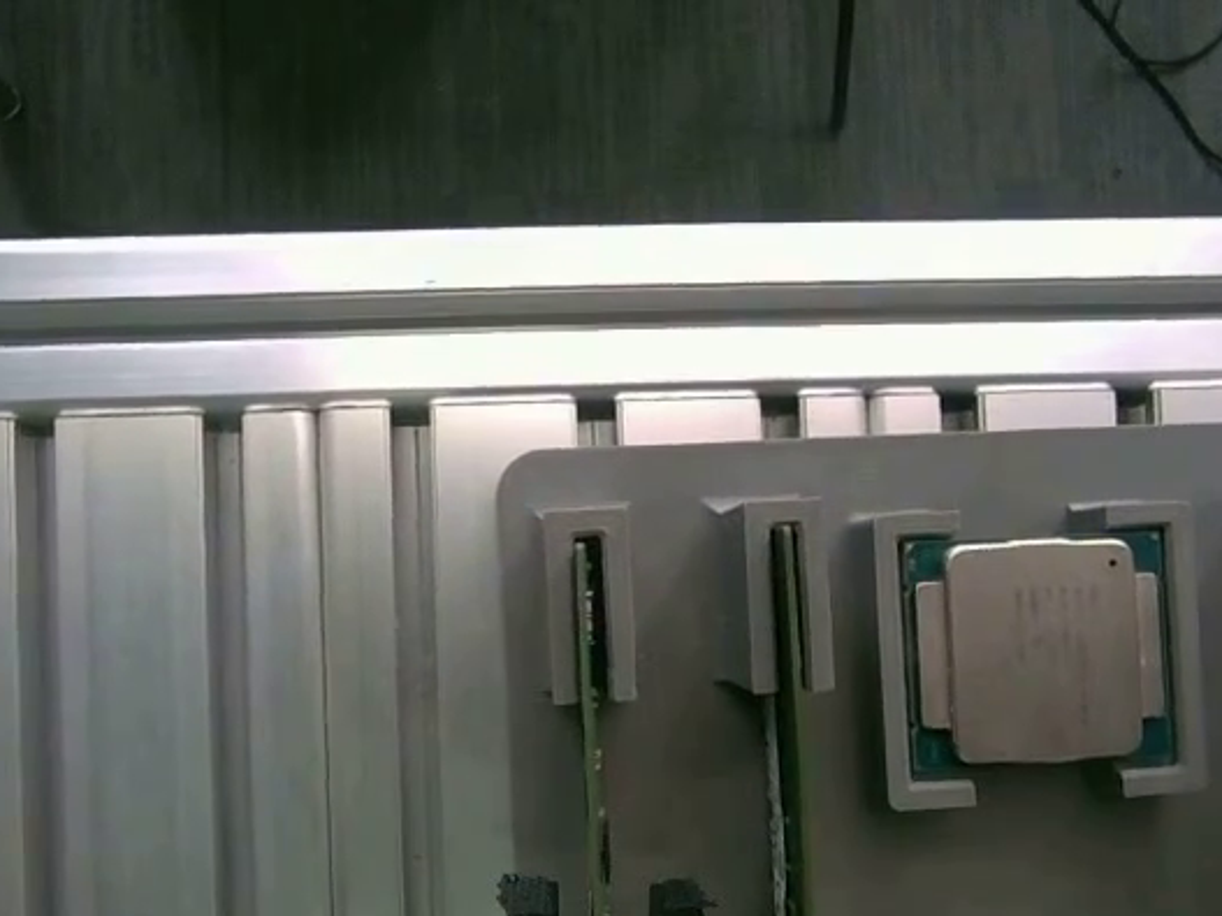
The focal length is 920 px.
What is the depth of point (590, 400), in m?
0.198
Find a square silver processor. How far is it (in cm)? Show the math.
Location: (1042, 613)
Opposite edges: (1038, 542), (1050, 762)
Apparent size = sqrt((1050 - 1038)^2 + (762 - 542)^2) = 220 px
Real size: about 4.3 cm
Distance = focal length * real size / apparent size = 920 * 4.3 / 220 = 18.0 cm
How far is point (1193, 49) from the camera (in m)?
1.108
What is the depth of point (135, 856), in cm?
18.9
